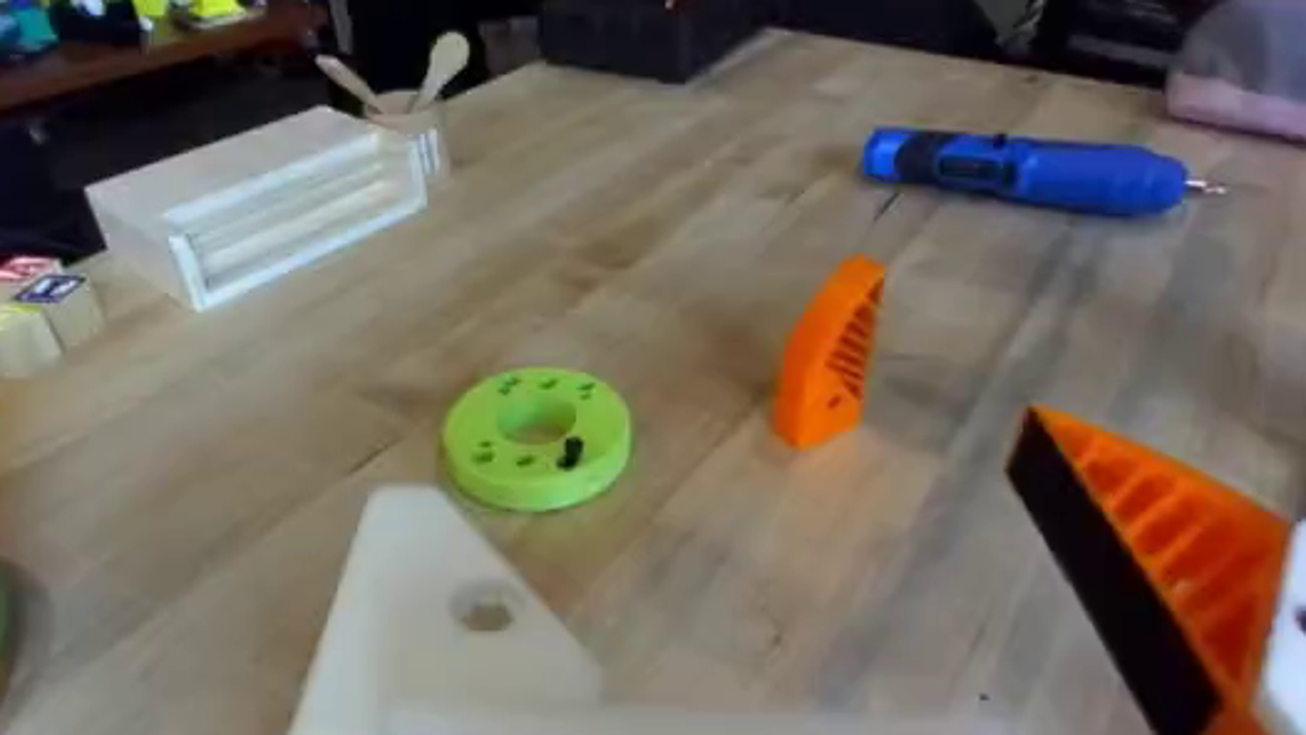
the screwdriver near (x=1024, y=170) overall length (cm):
24.1
width of the screwdriver near (x=1024, y=170) in scene (cm):
4.3
camera-nearest of the lime-green disc near (x=535, y=440) and the holder near (x=415, y=132):
lime-green disc
depth to the screwdriver near (x=1024, y=170) (cm):
61.6
